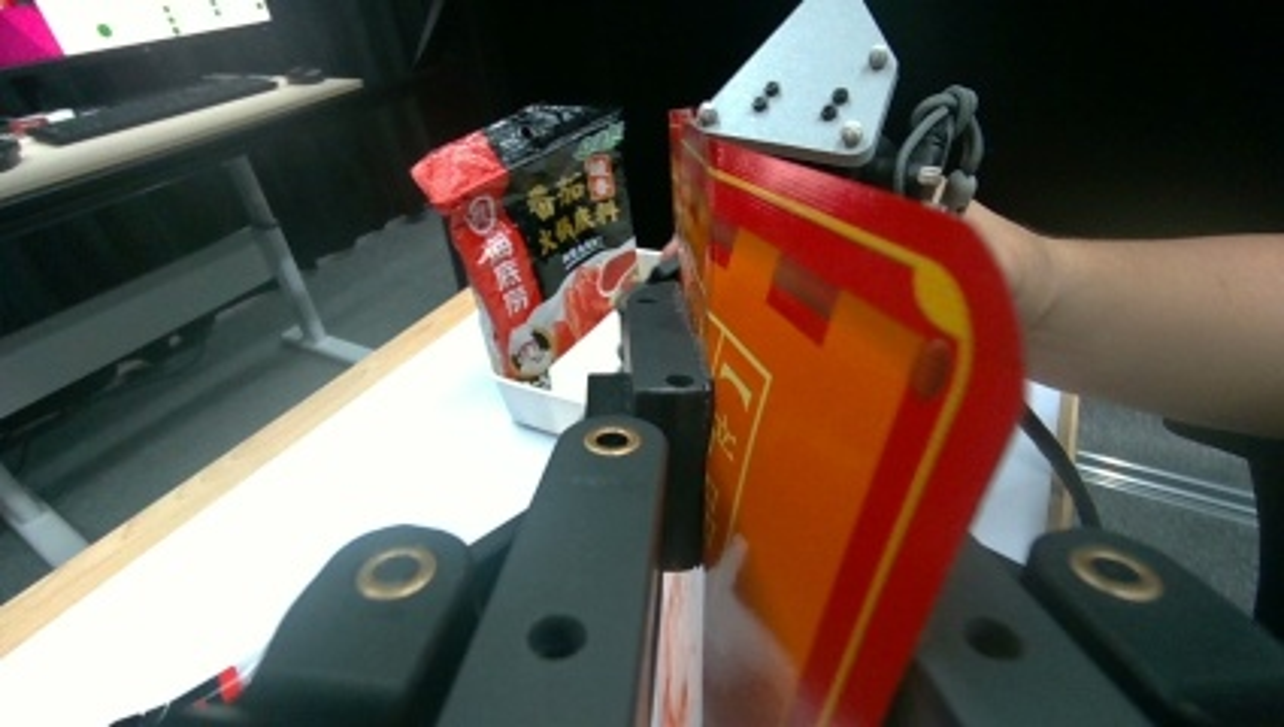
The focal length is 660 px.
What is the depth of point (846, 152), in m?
0.187
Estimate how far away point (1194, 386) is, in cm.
29.0
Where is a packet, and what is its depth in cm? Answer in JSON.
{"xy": [522, 183], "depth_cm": 42.7}
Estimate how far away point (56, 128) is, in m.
1.216
